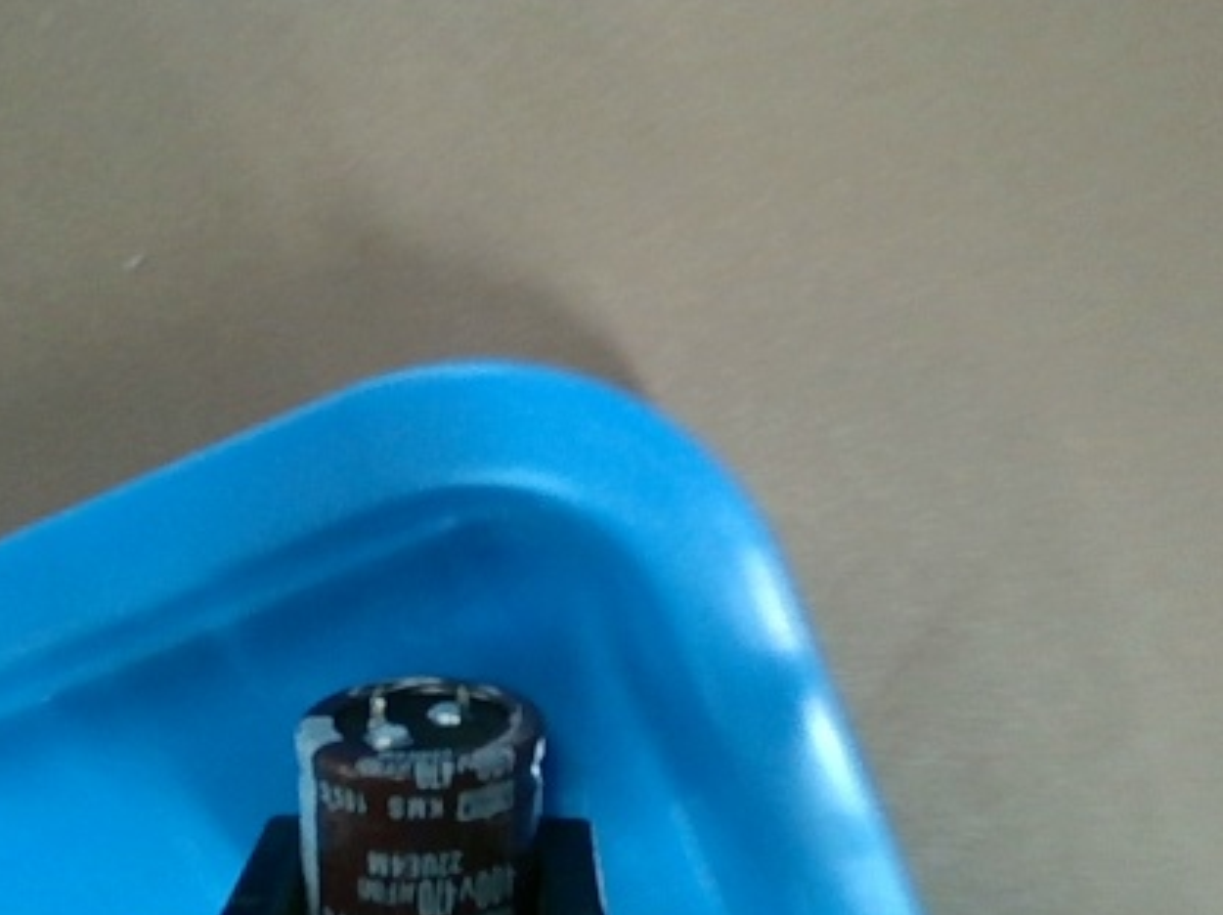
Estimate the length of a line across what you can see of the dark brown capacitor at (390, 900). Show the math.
True span ≈ 2.7 cm
Edge pixels: (309, 900), (535, 900)
Span in pixels = 535 - 309 = 226 px
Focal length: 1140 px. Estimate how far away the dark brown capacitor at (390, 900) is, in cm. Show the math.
Depth = focal length × true span / span in pixels = 1140 × 2.7 / 226 = 13.6 cm
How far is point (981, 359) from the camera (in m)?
0.145
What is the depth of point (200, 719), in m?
0.159
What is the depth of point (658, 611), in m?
0.143
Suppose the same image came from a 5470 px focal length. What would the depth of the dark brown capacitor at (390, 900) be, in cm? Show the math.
Depth = focal length × true span / span in pixels = 5470 × 2.7 / 226 = 65.3 cm
